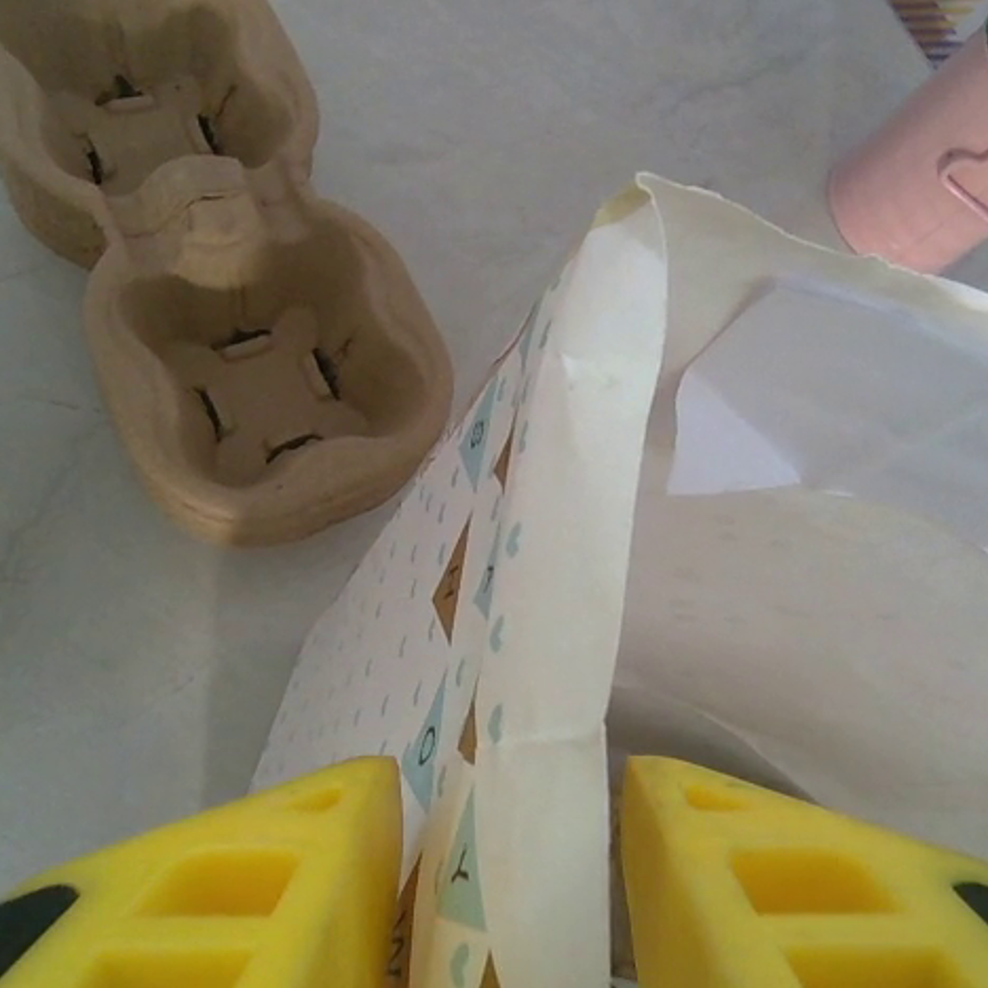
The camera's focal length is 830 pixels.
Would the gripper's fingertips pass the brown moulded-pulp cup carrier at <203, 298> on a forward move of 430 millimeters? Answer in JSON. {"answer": true}
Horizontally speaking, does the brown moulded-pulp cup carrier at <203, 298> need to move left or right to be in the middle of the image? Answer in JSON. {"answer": "right"}
